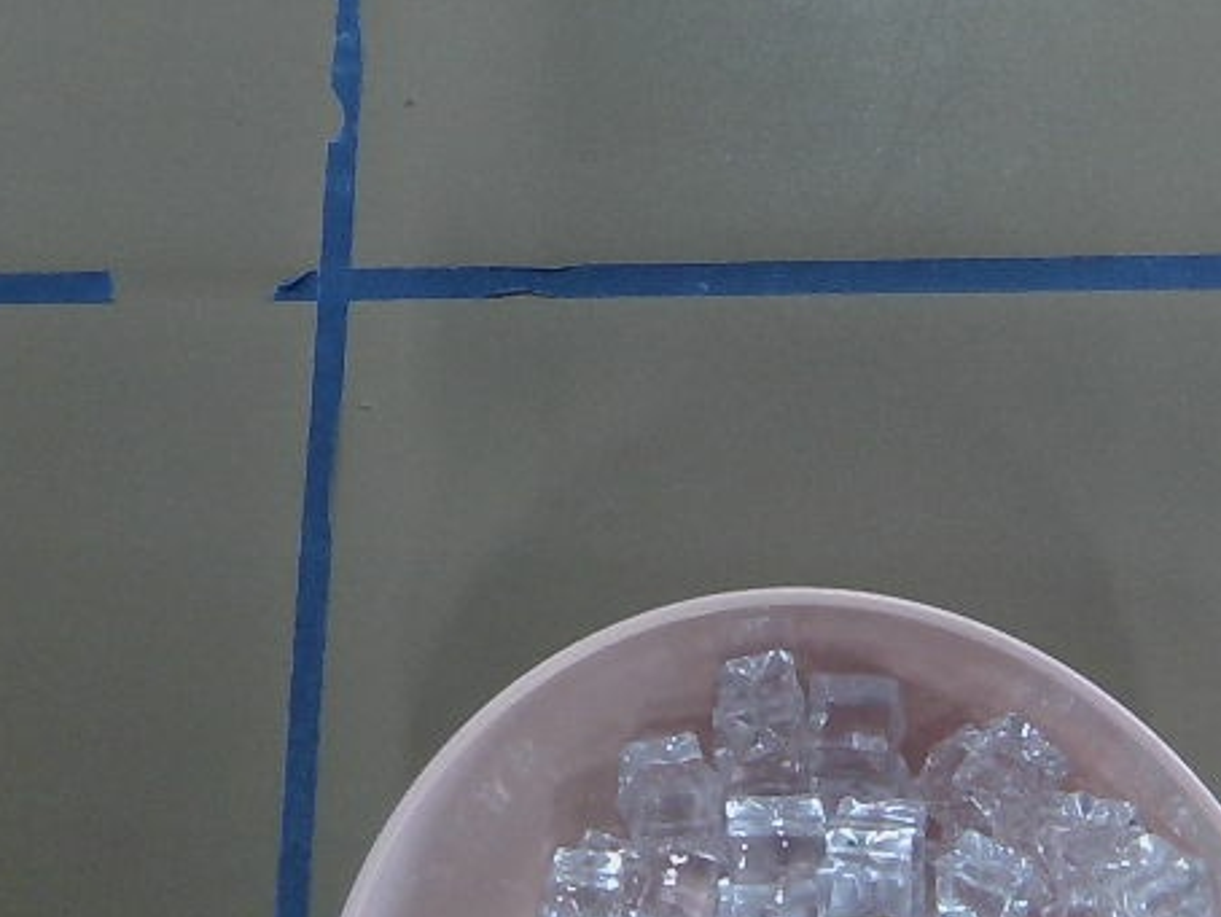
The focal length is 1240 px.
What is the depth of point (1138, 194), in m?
0.363
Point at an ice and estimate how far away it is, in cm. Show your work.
Location: (773, 832)
Endpoints: (727, 839), (824, 839)
Span in the image = 824 - 727 = 97 px
Actual span ≈ 2.4 cm
Distance = focal length · actual span / span in the image = 1240 · 2.4 / 97 = 30.7 cm
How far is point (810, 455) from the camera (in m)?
0.361
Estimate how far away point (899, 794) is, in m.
0.312
